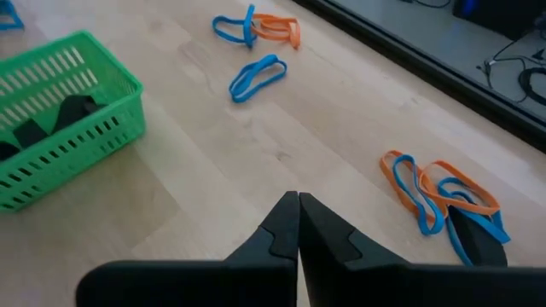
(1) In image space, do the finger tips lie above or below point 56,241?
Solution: above
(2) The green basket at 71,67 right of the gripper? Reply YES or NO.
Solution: NO
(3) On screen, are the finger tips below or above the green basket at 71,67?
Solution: below
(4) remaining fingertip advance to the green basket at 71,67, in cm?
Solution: 18.5 centimeters
